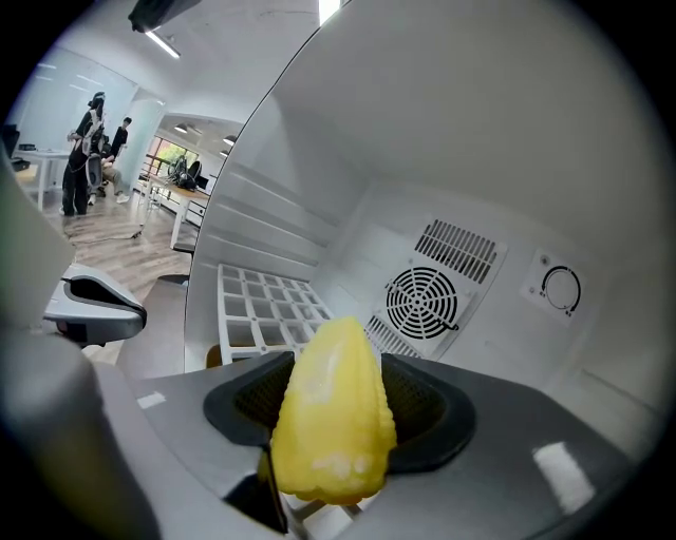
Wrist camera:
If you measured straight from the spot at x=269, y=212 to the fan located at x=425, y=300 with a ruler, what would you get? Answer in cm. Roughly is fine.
approx. 22 cm
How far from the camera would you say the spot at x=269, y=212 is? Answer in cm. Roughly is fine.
approx. 20 cm
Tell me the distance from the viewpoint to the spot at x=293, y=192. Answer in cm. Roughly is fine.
approx. 20 cm
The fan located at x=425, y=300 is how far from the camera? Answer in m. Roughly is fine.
approx. 0.16 m
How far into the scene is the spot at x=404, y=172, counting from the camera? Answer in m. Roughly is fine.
approx. 0.19 m
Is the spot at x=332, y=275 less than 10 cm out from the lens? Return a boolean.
false
